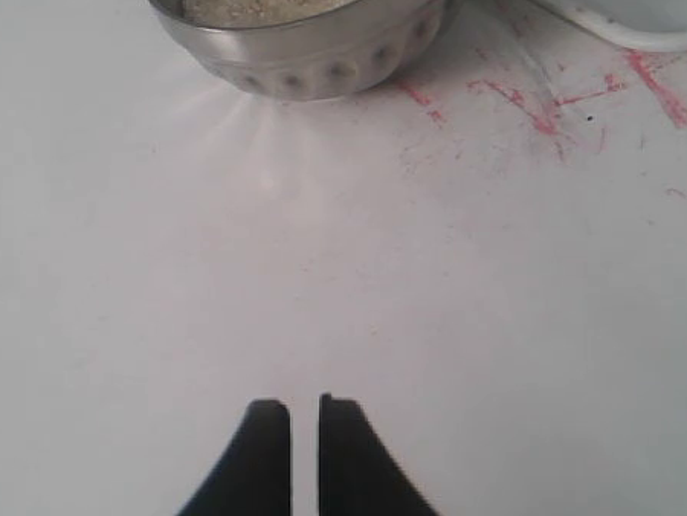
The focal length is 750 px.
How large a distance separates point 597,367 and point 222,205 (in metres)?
0.199

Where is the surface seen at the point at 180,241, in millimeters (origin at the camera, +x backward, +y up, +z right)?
(-382, 8, -84)

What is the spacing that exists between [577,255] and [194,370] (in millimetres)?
174

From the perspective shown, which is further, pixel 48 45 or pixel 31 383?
pixel 48 45

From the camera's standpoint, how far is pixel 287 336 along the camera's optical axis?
33.4cm

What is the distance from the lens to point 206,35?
33.0 centimetres

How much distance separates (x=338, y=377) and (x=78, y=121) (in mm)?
255

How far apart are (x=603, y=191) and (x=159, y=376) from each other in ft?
0.706

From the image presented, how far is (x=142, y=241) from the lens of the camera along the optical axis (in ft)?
1.273

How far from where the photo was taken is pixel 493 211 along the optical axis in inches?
13.87

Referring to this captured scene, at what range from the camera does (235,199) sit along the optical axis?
39.2 cm

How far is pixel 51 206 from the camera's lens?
0.419m

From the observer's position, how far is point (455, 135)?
1.260 ft

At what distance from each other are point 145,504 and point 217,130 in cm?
21.5

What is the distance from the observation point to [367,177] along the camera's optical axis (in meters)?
0.381

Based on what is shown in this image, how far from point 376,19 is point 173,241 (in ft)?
0.496

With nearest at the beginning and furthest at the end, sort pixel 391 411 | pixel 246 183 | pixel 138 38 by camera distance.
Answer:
pixel 391 411, pixel 246 183, pixel 138 38

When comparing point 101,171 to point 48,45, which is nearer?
point 101,171

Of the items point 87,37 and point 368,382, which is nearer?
point 368,382

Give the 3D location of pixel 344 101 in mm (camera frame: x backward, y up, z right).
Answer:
(-420, 87, 0)

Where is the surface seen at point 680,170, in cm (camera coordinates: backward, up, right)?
(-34.4, 3.9, 14.7)

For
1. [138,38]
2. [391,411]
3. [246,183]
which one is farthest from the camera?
[138,38]

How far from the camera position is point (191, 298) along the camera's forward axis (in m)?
0.358
